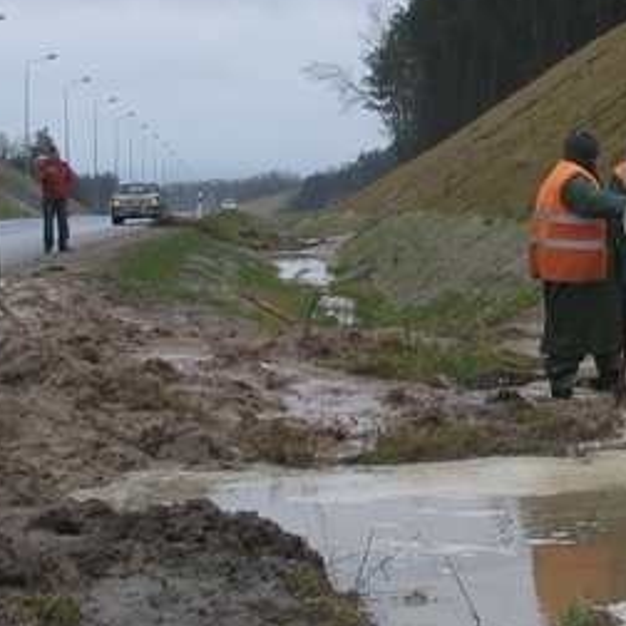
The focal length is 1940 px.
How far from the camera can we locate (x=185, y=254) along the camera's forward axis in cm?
3264

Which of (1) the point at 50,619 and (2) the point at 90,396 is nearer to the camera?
(1) the point at 50,619

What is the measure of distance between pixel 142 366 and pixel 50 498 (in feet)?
15.8

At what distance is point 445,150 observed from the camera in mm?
60131

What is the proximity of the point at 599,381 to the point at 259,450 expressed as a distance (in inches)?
124

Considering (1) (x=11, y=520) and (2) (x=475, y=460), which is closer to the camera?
(1) (x=11, y=520)

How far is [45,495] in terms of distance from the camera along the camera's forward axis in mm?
10103

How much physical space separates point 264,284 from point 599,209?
18880 millimetres

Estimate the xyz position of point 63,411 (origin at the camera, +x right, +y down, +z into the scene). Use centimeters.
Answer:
(-157, 62, 1245)

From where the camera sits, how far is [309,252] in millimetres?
52826

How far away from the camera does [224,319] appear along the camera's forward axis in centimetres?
2235

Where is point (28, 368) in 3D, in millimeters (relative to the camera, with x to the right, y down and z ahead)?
(-1947, 384, 13534)

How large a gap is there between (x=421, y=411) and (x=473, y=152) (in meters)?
37.6

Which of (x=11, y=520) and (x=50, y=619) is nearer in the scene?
(x=50, y=619)

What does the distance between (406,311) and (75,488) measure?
18.5 m

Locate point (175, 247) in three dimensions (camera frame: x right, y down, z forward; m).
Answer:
(-2.37, -1.14, 33.76)

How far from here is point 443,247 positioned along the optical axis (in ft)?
114

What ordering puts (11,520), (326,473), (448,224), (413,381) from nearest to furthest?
1. (11,520)
2. (326,473)
3. (413,381)
4. (448,224)

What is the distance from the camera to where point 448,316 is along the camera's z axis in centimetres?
2633

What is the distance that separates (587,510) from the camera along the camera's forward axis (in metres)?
9.88

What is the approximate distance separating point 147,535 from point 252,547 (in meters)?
0.45

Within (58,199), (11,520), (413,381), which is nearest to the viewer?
(11,520)

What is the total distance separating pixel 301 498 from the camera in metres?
10.4
